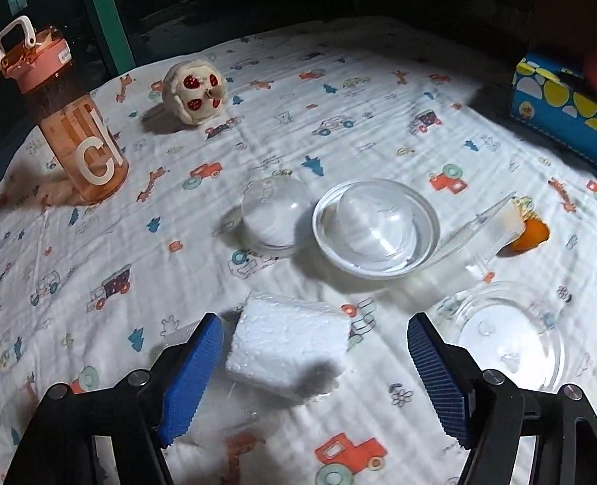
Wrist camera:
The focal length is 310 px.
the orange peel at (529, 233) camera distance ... 18.7 cm.
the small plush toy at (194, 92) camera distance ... 31.8 cm.
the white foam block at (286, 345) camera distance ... 15.2 cm.
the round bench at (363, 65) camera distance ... 42.8 cm.
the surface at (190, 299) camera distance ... 21.7 cm.
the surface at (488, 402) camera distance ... 6.2 cm.
